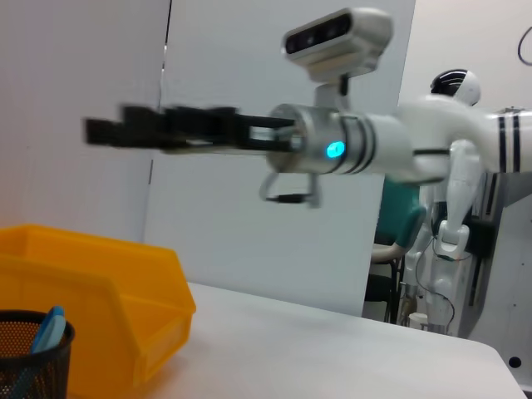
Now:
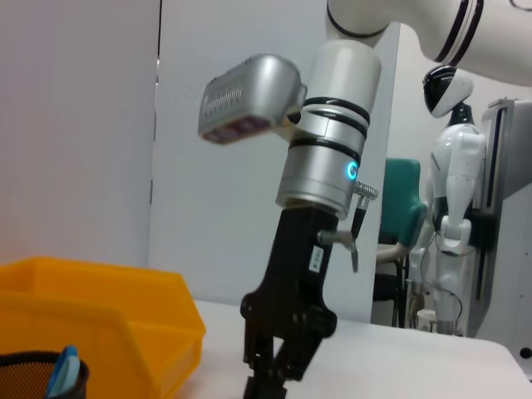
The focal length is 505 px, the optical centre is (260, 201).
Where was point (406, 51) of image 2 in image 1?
[417, 53]
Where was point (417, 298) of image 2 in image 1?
[410, 302]
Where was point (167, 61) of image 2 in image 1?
[176, 46]
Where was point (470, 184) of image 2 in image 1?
[470, 189]
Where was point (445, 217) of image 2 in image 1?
[443, 221]
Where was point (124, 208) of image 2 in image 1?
[122, 185]
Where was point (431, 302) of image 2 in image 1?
[423, 305]
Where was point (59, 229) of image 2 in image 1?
[56, 199]
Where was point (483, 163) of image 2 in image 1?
[485, 172]
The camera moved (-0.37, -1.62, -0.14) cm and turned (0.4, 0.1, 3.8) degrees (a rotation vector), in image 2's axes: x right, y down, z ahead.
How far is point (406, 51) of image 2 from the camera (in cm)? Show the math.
In image 1: (417, 53)
Lens distortion: small
Corrected for the turn = (417, 53) rotated by (-0.4, -0.1, -3.8) degrees = (406, 47)
Shift in y = 47 - 51 = -4 px, too small to triangulate
Depth by eye ≈ 235.1 cm
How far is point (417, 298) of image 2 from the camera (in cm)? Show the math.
In image 1: (410, 302)
Lens distortion: small
Corrected for the turn = (410, 302) rotated by (-0.4, -0.1, -3.8) degrees = (416, 295)
Shift in y = 295 - 298 = -3 px, too small to triangulate
Depth by eye ≈ 239.9 cm
